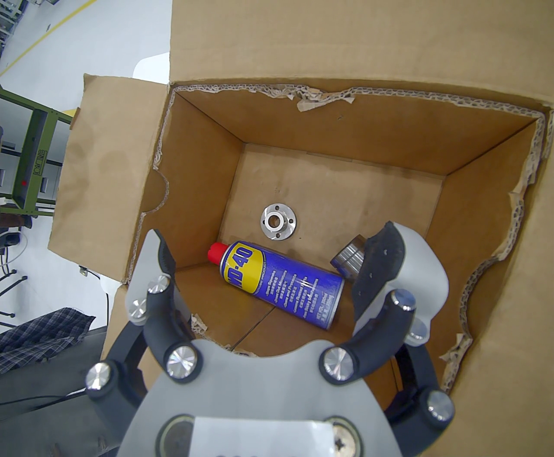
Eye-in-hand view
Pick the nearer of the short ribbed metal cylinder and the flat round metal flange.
short ribbed metal cylinder
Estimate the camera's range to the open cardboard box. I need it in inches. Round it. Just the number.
9
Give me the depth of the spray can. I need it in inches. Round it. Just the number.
10
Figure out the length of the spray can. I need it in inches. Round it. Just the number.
6
